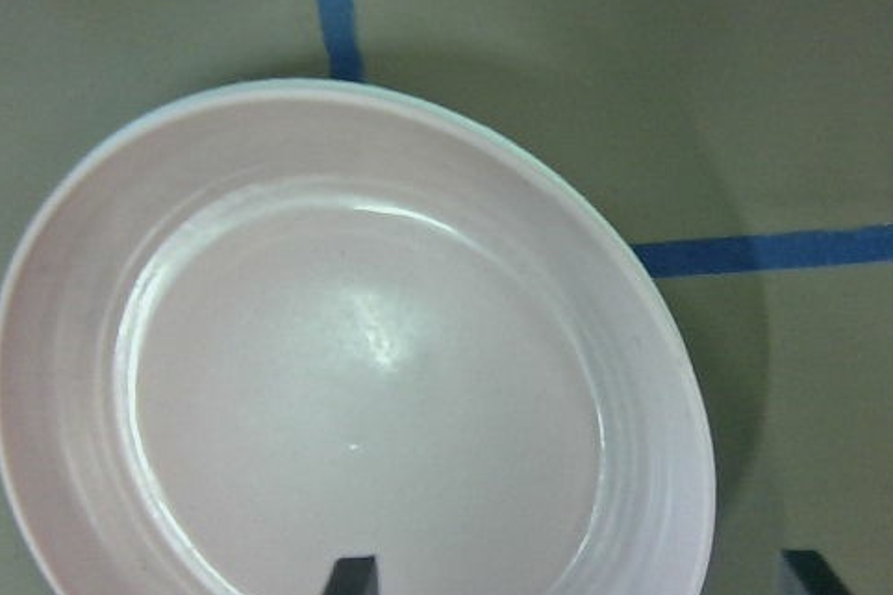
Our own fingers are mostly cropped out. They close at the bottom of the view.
1. Does the end effector have to travel left to line up with the cream plate at (x=310, y=327)?
yes
2. gripper pushed 60 mm where it points... still short of the cream plate at (x=310, y=327)?
yes
3. From the camera's perspective on the wrist, up or down to point at the cream plate at (x=310, y=327)?
up
